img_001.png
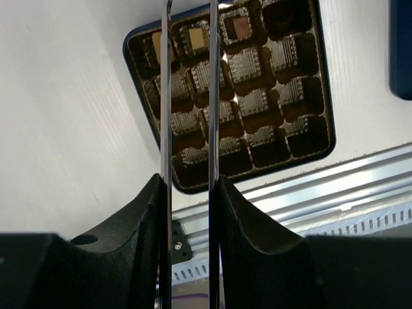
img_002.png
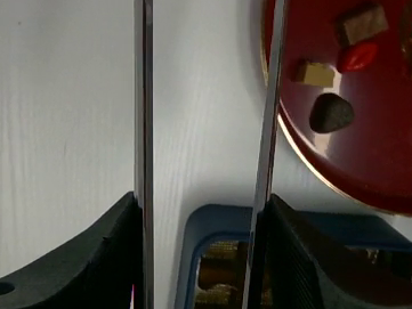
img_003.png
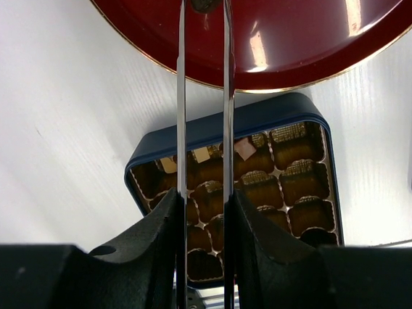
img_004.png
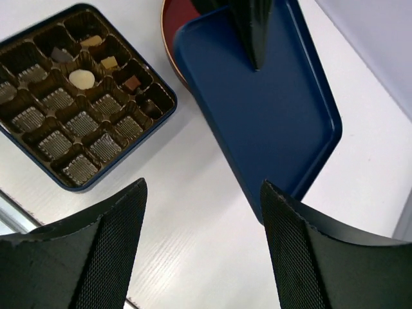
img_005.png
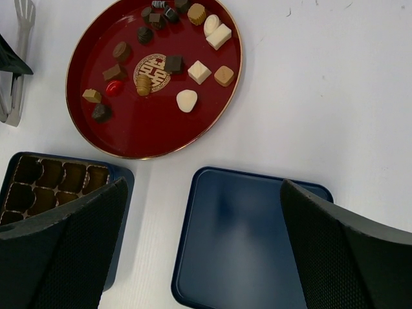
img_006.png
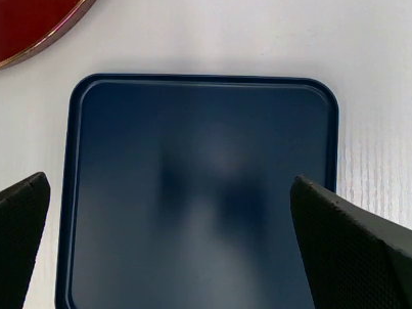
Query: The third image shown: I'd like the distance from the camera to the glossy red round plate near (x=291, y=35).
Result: 0.237 metres
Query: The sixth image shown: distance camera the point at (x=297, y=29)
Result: 0.275 metres
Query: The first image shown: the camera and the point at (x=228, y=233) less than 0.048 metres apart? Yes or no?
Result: No
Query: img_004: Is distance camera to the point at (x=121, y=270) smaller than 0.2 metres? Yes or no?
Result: Yes
